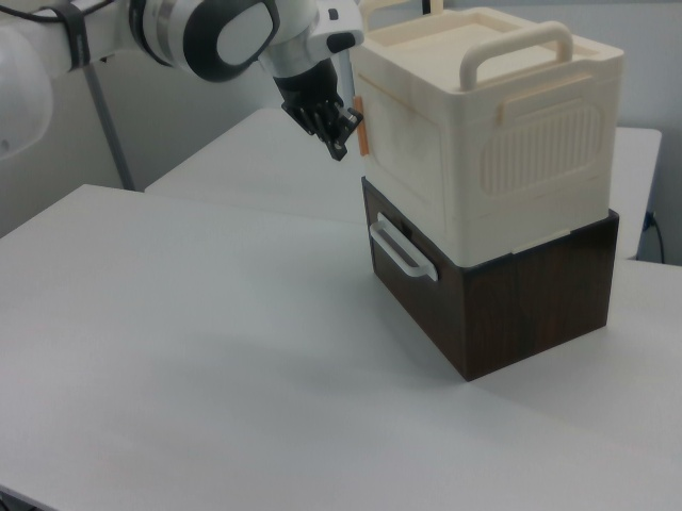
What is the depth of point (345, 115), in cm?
81.6
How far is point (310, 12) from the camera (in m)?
0.71
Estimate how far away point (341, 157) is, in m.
0.90
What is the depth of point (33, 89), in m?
0.53
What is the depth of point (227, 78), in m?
0.67
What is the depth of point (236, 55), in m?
0.65
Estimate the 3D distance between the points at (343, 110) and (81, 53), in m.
0.31
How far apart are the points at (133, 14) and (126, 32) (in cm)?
2.4
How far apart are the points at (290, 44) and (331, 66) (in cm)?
8.4
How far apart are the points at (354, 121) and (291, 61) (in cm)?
12.2
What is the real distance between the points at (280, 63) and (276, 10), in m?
0.07
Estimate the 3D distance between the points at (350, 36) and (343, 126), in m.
0.13
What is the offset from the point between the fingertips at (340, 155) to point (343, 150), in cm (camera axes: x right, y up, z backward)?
0.4, 0.4, 2.1
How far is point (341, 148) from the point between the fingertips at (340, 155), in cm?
2.7
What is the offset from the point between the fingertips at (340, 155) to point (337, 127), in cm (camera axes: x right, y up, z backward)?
-0.4, 3.2, 4.4
